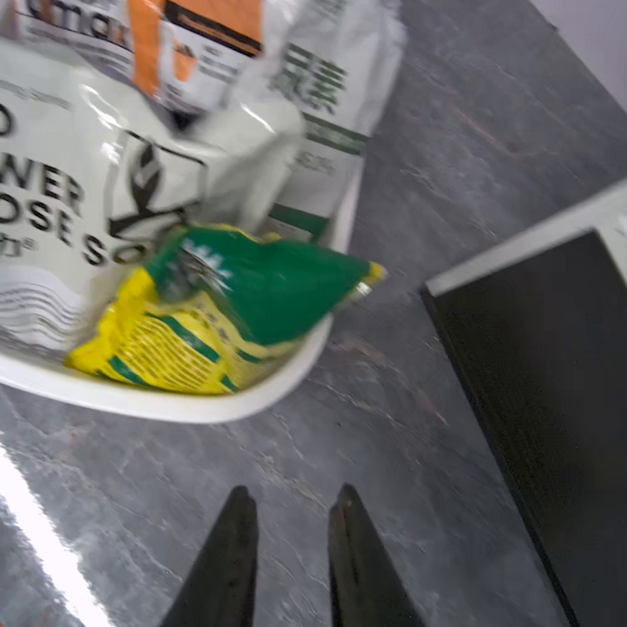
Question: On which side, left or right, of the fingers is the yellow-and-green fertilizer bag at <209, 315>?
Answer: Should be left.

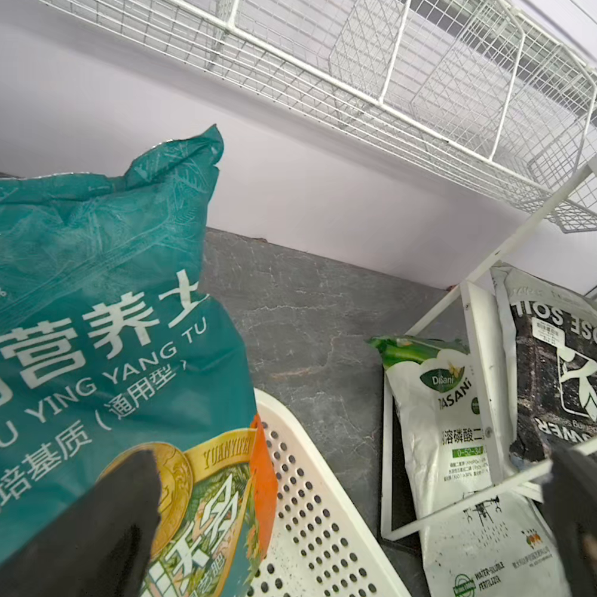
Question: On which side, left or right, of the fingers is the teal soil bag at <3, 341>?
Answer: Should be left.

